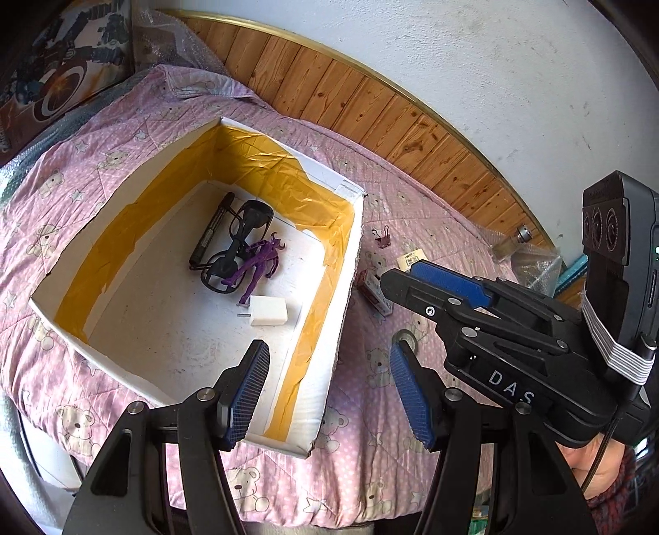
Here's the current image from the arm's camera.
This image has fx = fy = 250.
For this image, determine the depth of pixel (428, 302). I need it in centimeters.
12.5 cm.
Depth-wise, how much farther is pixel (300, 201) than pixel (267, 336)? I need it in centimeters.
6.6 cm.
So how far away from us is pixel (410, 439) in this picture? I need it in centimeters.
29.8 cm.
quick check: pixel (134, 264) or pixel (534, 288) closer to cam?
Pixel (134, 264).
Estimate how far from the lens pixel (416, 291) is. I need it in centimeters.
13.3 cm.
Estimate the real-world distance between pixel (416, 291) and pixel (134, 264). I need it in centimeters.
30.1 cm.
